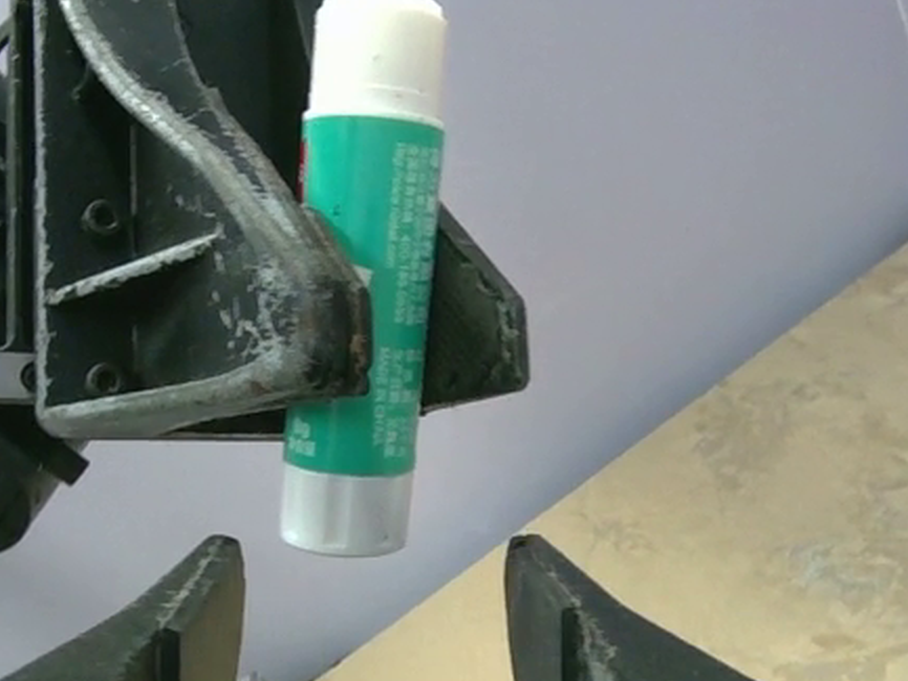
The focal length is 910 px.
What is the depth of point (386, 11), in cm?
11.7
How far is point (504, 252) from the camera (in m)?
0.702
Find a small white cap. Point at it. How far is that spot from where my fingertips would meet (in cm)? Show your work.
Where the fingertips would meet: at (372, 617), depth ~ 14.8 cm
Small white cap: at (344, 512), depth ~ 12.3 cm
Ahead = object depth - fingertip depth = 12.3 - 14.8 = -2.5 cm
Right of the fingertips ~ -0.3 cm
Down from the fingertips ~ -1.9 cm
Distance = sqrt(ahead**2 + right**2 + down**2) = sqrt((-2.5)**2 + (-0.3)**2 + (-1.9)**2) = 3.2 cm
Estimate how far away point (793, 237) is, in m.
0.748
